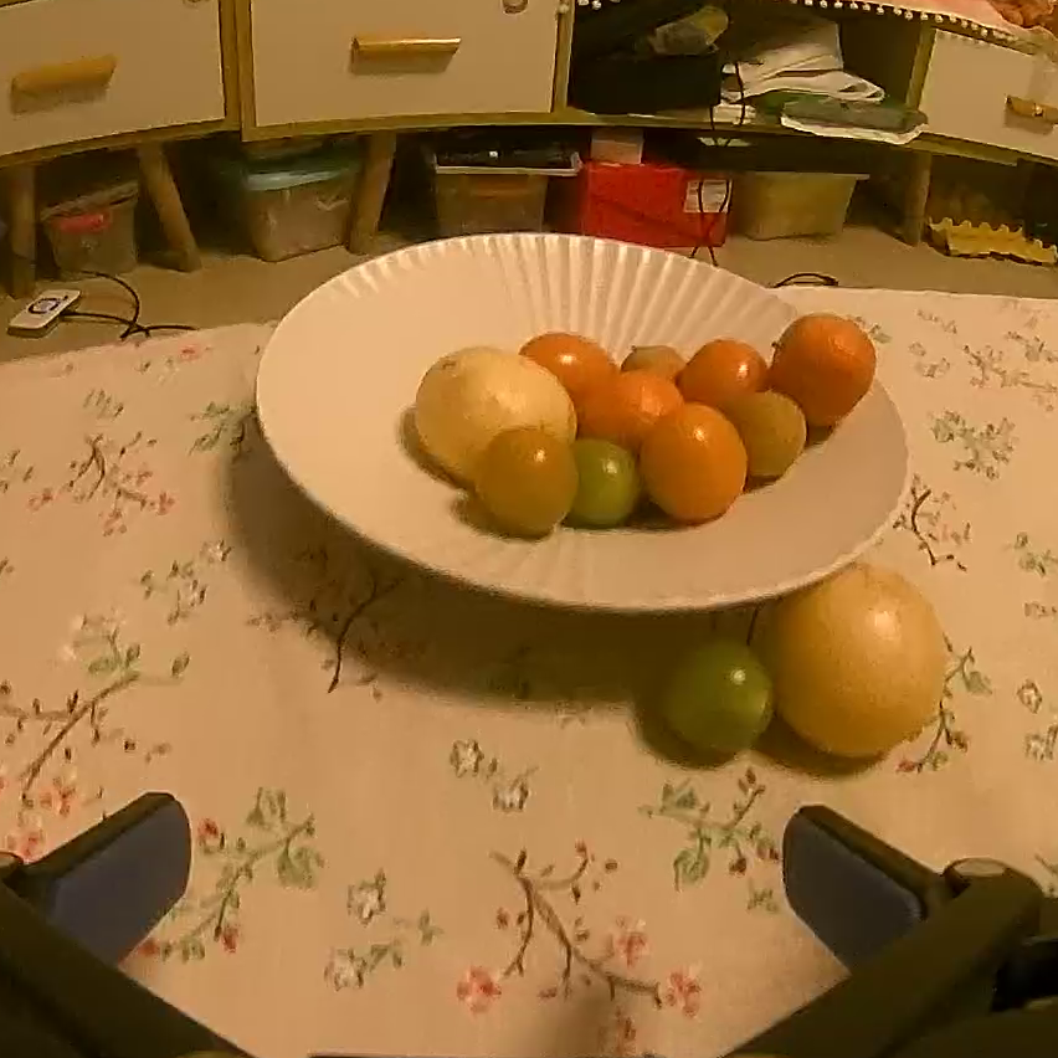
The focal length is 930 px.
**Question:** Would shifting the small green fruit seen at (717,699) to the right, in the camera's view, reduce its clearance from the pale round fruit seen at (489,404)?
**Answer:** No

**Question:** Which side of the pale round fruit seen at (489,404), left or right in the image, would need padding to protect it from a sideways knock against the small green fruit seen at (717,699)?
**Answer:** Right

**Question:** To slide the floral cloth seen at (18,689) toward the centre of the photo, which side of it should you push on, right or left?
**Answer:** Left

